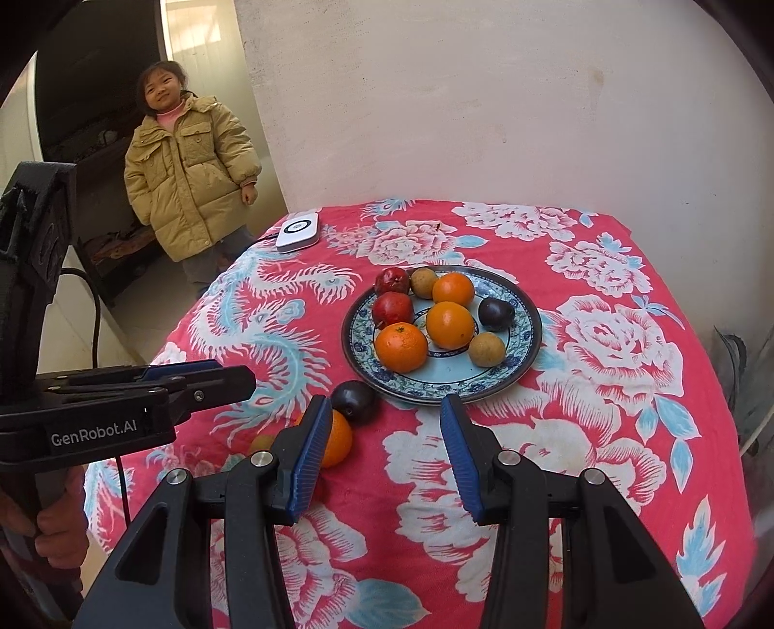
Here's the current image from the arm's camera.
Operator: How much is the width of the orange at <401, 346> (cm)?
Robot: I'd put it at 3.3 centimeters.
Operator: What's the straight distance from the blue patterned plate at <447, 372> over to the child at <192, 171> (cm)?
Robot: Around 91.0 centimeters.
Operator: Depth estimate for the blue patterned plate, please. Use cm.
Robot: About 19.4 centimeters.
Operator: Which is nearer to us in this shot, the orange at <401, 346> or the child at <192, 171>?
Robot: That would be the orange.
